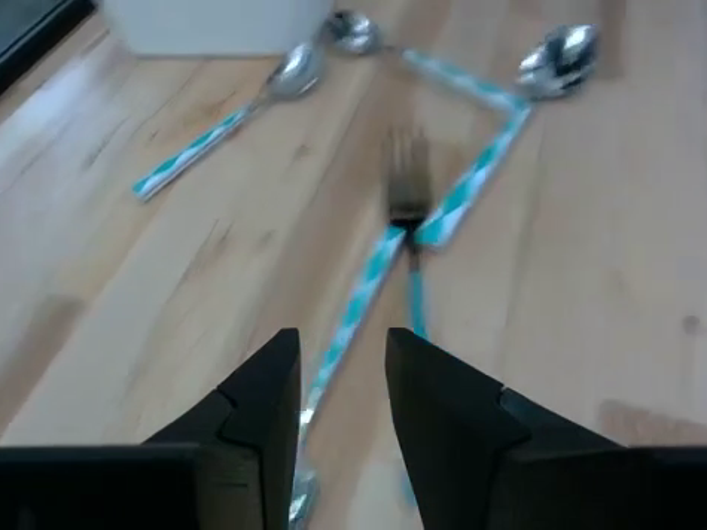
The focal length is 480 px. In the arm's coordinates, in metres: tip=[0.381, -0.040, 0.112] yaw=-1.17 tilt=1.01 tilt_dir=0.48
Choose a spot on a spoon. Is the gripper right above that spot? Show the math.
Spoon: at (557, 67)
Where the gripper would land: (358, 481)
Error right in the picture ~ 0.147 m
Error up in the picture ~ 0.239 m
Picture right, in the arm's axes = (cos(yaw), sin(yaw)) = (cos(-1.17), sin(-1.17)) = (0.390, -0.921)
Picture up, in the arm's axes = (-sin(yaw), cos(yaw)) = (0.921, 0.390)
Move = error right * picture right + error up * picture up = 0.147 * (0.390, -0.921) + 0.239 * (0.921, 0.390) = (0.277, -0.042) m
New position = tip + move = (0.381, -0.040) + (0.277, -0.042) = (0.658, -0.082) m
Distance to move = sqrt(0.277**2 + (-0.042)**2) = 0.280 m
Lined up (within 0.02 m)? 0.280 >= 0.02, so no
